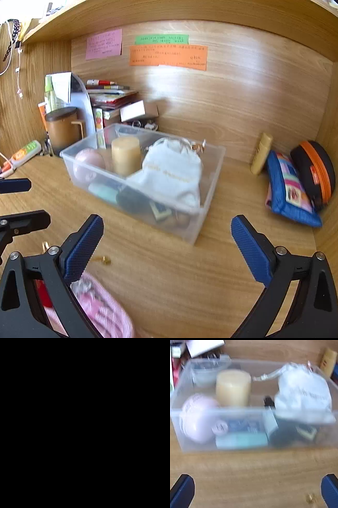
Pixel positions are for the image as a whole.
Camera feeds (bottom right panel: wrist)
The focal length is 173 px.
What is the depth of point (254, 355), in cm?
40.5
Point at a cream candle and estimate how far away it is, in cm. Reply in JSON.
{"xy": [233, 386], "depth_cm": 23.9}
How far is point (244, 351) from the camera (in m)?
0.394
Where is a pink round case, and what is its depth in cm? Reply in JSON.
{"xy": [198, 422], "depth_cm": 18.5}
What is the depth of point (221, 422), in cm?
19.1
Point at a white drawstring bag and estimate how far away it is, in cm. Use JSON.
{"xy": [303, 391], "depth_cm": 23.3}
